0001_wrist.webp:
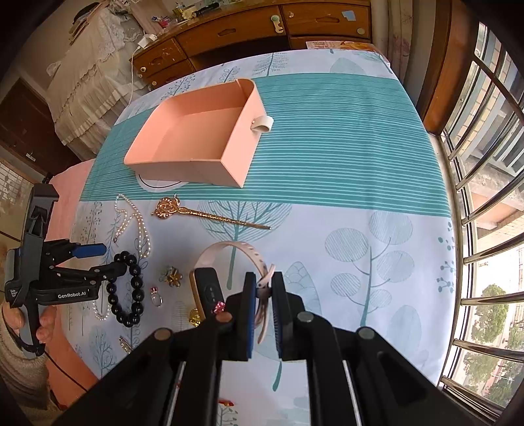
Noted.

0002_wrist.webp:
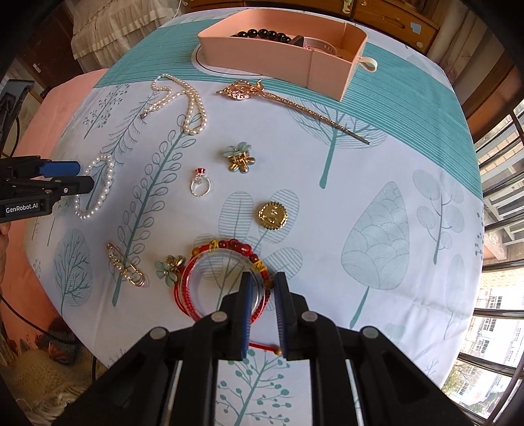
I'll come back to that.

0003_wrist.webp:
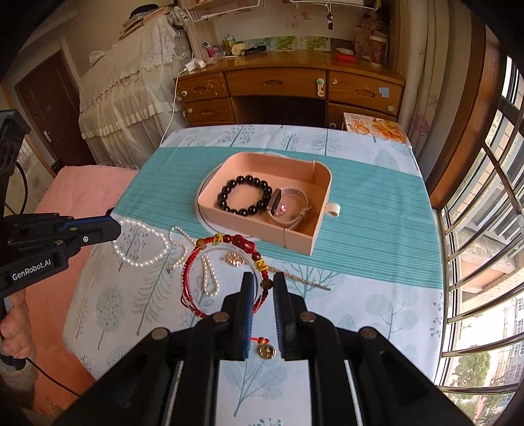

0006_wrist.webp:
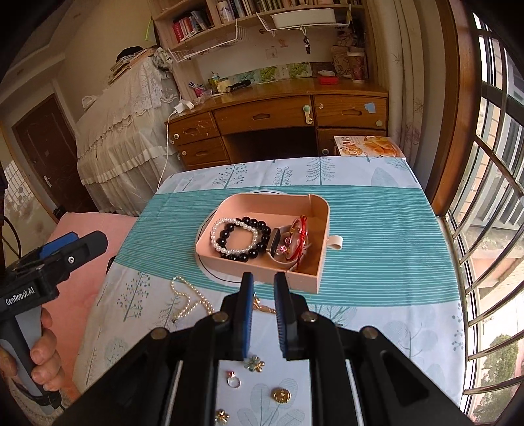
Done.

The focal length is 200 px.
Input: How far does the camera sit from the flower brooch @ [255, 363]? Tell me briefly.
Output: Approximately 19.5 cm.
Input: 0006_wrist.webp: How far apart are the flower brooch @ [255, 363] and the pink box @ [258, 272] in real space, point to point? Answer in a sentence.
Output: It's about 11.4 cm.
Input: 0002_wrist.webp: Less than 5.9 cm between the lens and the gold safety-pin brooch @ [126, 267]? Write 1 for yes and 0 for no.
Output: 0
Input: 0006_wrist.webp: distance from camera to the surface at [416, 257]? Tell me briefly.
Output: Around 22.6 cm.
